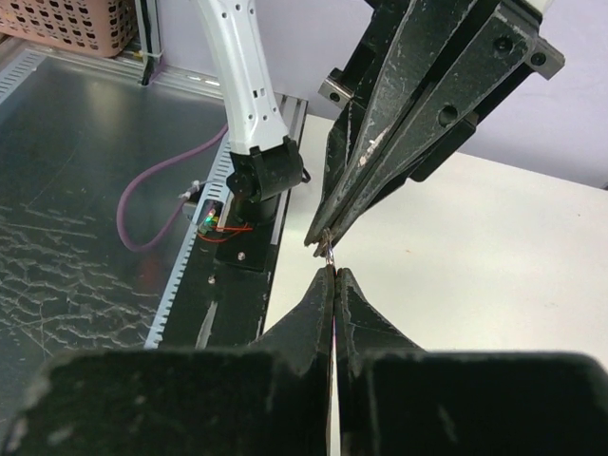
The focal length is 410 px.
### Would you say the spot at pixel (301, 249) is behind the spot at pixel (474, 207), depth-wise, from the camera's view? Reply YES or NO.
NO.

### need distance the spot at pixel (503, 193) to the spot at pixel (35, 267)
Around 772 mm.

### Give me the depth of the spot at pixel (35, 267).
Around 530 mm.

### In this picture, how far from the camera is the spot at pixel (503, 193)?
Around 779 mm.

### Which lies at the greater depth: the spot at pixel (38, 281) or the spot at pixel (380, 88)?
The spot at pixel (38, 281).

